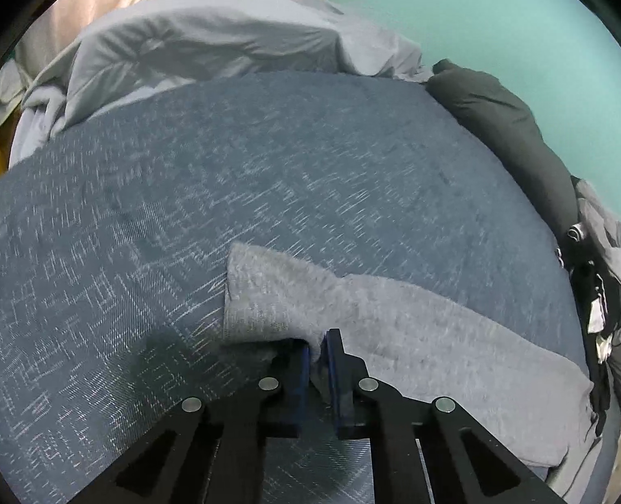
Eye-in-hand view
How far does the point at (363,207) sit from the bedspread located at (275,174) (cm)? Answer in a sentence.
A straight line from the bedspread located at (275,174) to the point at (363,207) would be 9.2 cm long.
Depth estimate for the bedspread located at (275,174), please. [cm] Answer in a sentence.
The camera is separated from the bedspread located at (275,174) by 22.6 cm.
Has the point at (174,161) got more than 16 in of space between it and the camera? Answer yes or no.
No
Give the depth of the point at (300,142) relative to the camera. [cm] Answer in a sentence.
Looking through the camera, the point at (300,142) is about 26.7 cm away.
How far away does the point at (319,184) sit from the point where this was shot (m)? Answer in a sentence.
Seen from the camera, the point at (319,184) lies at a depth of 0.240 m.
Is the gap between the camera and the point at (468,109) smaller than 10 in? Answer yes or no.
No
